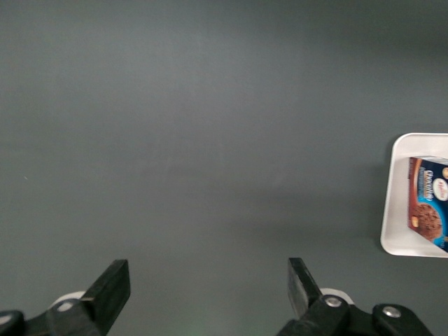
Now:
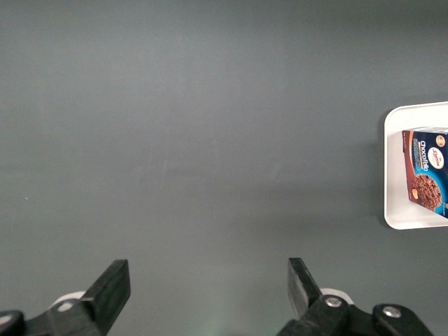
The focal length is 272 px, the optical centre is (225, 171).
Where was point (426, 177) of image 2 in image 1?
[428, 207]
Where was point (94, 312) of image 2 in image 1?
on the gripper
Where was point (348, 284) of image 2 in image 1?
hidden
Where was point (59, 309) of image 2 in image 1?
on the gripper
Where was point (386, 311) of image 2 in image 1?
on the gripper
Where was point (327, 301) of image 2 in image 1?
on the gripper
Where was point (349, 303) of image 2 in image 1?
on the gripper
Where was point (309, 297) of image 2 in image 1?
on the gripper
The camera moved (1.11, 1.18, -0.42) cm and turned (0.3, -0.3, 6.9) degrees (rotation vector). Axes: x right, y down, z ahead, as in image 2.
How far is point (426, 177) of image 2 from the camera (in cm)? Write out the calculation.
Same point in image 1: (428, 207)
Lens distortion: small
Without the rotation = (428, 207) rotated by (-0.3, 0.3, -6.9) degrees = (433, 184)
Parallax in x = 433 - 426 = 7 px, too small to triangulate
Depth ≈ 50.2 cm
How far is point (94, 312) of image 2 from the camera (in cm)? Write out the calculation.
Same point in image 1: it moves with the camera, so can't triangulate
Depth ≈ 11.3 cm
